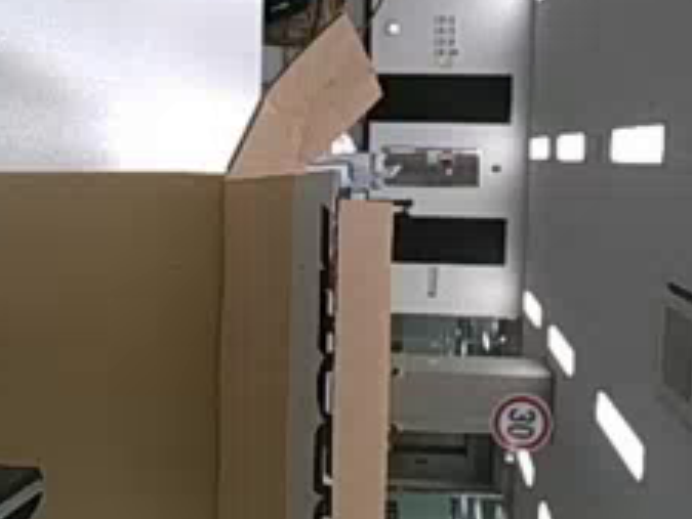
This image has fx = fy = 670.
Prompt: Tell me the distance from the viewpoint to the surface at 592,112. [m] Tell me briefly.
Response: Depth: 6.70m.

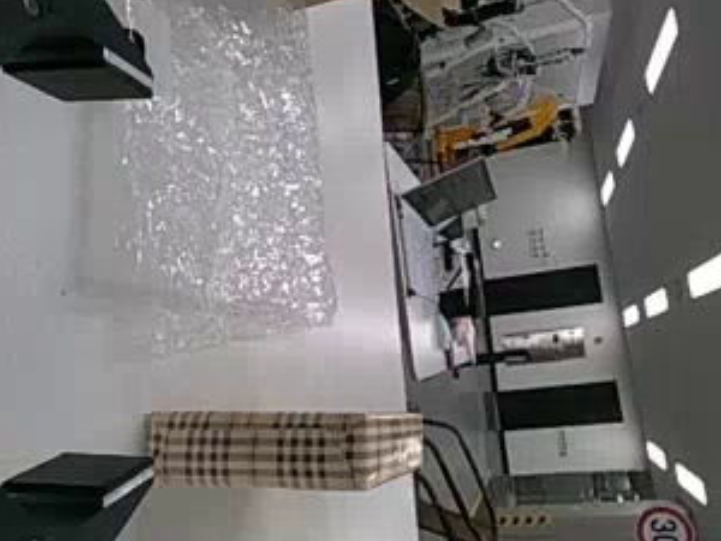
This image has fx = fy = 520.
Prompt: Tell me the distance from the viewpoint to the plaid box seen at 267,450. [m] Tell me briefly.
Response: Depth: 0.21m.

